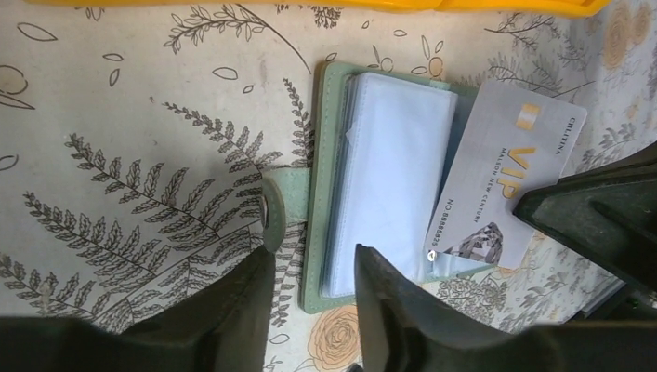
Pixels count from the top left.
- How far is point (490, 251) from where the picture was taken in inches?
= 8.1
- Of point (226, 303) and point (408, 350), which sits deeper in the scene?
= point (226, 303)
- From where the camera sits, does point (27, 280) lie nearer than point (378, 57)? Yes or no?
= Yes.
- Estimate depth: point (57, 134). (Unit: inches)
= 4.3
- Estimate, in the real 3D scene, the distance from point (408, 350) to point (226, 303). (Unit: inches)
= 1.8
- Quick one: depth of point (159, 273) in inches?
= 5.2
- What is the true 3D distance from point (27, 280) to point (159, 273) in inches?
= 1.4
